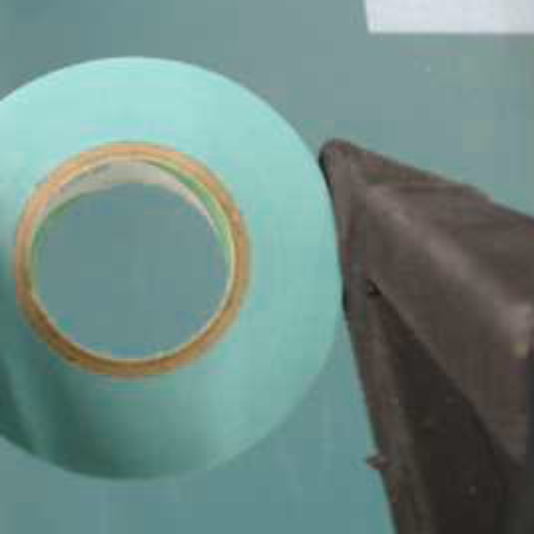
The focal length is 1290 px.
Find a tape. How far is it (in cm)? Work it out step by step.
Location: (100, 124)
Endpoints: (133, 58), (133, 475)
Size in pixels = 475 − 58 = 417 px
True size ≈ 5.3 cm
Distance = focal length × true size / size in pixels = 1290 × 5.3 / 417 = 16.4 cm
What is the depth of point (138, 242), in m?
0.371
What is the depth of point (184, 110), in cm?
16.7
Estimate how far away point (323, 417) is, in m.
0.347
